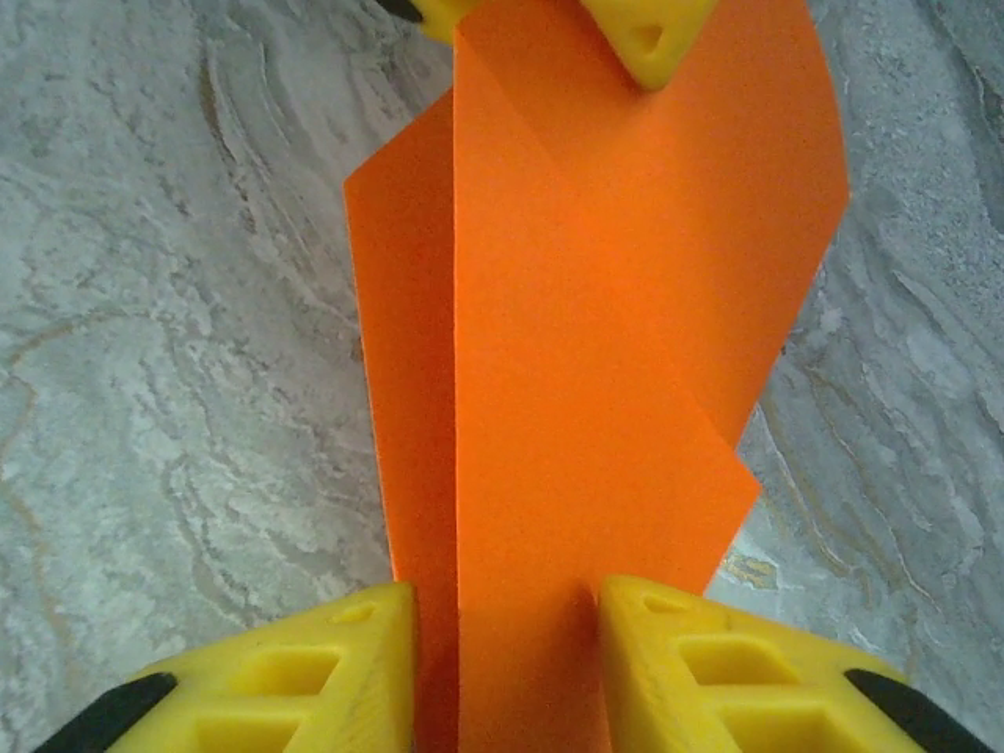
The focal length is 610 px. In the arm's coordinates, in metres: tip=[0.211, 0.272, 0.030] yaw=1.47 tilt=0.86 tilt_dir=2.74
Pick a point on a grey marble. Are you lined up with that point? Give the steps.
Grey marble: at (190, 494)
Where the gripper would land if lowered vertically: (511, 609)
Gap right in the picture: about -0.049 m
Gap up in the picture: about 0.018 m
Picture right, in the arm's axes = (cos(yaw), sin(yaw)) = (cos(1.47), sin(1.47)) = (0.101, 0.995)
Picture up, in the arm's axes = (-sin(yaw), cos(yaw)) = (-0.995, 0.101)
Move = gap right * picture right + gap up * picture up = -0.049 * (0.101, 0.995) + 0.018 * (-0.995, 0.101) = (-0.023, -0.047) m
Goal = tip + move = (0.211, 0.272) + (-0.023, -0.047) = (0.188, 0.225) m
Length of the move = sqrt((-0.023)^2 + (-0.047)^2) = 0.052 m
Lined up (within 0.02 m)? 0.052 >= 0.02, so no
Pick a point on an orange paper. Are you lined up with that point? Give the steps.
Orange paper: at (604, 281)
Where the gripper would land if lowered vertically: (511, 609)
Gap right in the picture: about 0.009 m
Gap up in the picture: about 0.047 m
Picture right, in the arm's axes = (cos(yaw), sin(yaw)) = (cos(1.47), sin(1.47)) = (0.101, 0.995)
Picture up, in the arm's axes = (-sin(yaw), cos(yaw)) = (-0.995, 0.101)
Move = gap right * picture right + gap up * picture up = 0.009 * (0.101, 0.995) + 0.047 * (-0.995, 0.101) = (-0.046, 0.014) m
Goal = tip + move = (0.211, 0.272) + (-0.046, 0.014) = (0.165, 0.286) m
Length of the move = sqrt((-0.046)^2 + 0.014^2) = 0.048 m
Lined up (within 0.02 m)? 0.048 >= 0.02, so no
